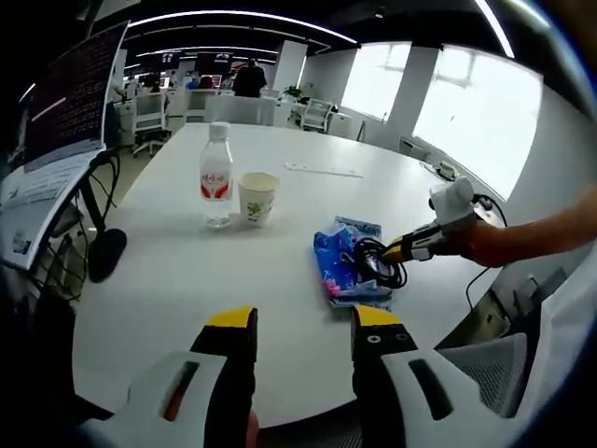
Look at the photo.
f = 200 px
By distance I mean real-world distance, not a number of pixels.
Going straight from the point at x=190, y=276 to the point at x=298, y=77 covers 6143 mm.
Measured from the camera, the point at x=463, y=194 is 200 mm away.
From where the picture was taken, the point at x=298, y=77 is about 4606 mm away.
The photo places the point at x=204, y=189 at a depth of 270 mm.
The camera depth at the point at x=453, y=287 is 331 mm.
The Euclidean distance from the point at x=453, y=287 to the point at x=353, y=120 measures 4043 mm.
